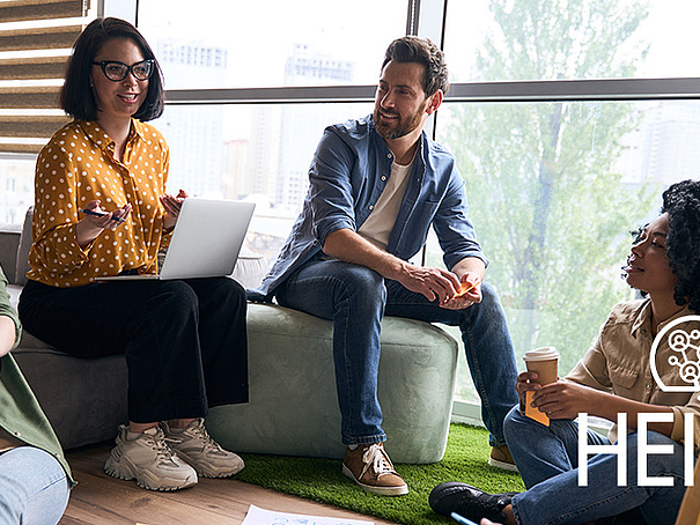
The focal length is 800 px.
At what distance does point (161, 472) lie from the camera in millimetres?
2003

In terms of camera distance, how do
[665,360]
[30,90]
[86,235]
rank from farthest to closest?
[30,90] > [86,235] > [665,360]

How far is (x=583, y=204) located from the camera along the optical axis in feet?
9.21

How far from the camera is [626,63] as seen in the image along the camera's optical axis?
2691 millimetres

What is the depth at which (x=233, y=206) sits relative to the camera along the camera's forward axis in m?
2.13

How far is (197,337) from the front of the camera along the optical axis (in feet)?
6.76

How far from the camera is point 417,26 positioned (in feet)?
9.94

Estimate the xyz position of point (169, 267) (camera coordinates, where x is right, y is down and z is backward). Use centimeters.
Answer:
(-46, 1, -203)

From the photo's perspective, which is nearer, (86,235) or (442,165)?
(86,235)

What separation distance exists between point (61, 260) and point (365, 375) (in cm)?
84

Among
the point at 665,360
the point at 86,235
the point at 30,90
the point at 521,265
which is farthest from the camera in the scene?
the point at 30,90

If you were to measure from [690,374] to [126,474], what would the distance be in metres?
1.37

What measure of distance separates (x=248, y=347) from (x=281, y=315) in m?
0.13

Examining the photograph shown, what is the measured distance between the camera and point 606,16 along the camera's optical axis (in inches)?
108

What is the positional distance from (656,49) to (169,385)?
188cm

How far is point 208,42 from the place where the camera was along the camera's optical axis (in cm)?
365

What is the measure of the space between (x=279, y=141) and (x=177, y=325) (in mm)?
1577

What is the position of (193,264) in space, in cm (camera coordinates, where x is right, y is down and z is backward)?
(-41, 0, -211)

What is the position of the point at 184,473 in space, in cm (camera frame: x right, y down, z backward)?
(-42, 53, -202)

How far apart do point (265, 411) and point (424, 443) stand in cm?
46

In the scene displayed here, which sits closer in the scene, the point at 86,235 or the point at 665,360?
the point at 665,360

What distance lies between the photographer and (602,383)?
1.84 meters
